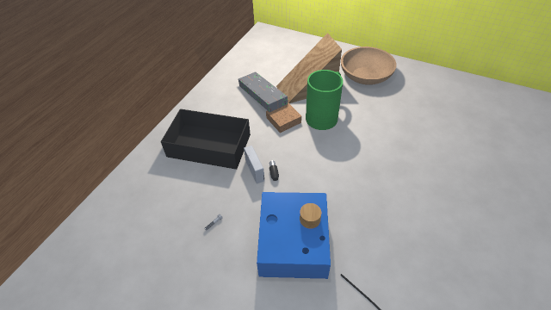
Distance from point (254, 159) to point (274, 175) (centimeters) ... 4.6 centimeters
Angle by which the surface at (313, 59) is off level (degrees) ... 42 deg
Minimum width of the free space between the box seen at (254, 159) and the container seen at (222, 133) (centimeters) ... 1.0 centimeters
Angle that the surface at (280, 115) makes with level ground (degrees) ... 0 deg
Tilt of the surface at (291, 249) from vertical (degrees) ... 90 deg
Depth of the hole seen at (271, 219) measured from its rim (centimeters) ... 0.6 centimeters
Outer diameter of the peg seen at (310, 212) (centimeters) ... 3.2 centimeters
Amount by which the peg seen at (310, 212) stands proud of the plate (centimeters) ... 2.1 centimeters
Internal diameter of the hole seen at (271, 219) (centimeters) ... 1.8 centimeters
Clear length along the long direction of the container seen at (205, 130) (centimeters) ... 14.2 centimeters
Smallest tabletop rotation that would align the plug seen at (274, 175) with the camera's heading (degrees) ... 8 deg
